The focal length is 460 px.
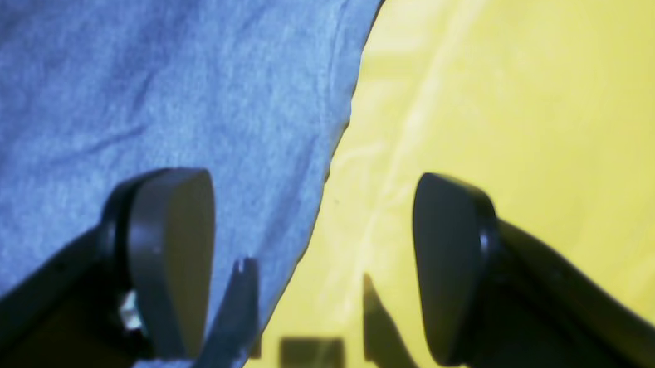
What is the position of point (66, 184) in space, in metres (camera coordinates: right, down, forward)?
(-0.132, 0.000, 0.225)

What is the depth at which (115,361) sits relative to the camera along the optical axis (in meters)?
0.081

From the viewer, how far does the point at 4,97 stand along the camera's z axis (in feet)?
0.743

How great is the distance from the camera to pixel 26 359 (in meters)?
0.059

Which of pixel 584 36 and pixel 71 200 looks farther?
pixel 584 36

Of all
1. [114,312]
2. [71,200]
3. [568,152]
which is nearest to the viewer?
[114,312]

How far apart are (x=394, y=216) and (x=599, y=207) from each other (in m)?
0.144

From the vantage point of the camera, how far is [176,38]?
24.4 cm

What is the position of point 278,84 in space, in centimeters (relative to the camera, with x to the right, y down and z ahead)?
(-2.6, -5.1, 24.1)

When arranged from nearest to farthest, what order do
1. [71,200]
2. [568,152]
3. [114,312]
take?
1. [114,312]
2. [71,200]
3. [568,152]

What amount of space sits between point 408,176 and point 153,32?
0.164 m

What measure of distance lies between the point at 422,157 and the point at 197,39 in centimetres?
14.5

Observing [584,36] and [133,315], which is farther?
[584,36]

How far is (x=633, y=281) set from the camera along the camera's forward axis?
31.1 cm

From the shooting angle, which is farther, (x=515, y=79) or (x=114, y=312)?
(x=515, y=79)

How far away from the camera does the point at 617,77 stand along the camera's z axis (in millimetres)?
320

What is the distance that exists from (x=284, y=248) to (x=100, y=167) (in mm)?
103

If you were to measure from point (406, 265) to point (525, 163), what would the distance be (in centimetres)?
10.4

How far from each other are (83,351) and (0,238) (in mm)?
187

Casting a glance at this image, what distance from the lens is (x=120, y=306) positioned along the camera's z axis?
0.081 meters

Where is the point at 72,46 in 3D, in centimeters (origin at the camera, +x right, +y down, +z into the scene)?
(-13.2, -7.1, 23.5)

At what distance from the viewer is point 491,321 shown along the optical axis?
0.279ft

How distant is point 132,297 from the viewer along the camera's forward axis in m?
0.082
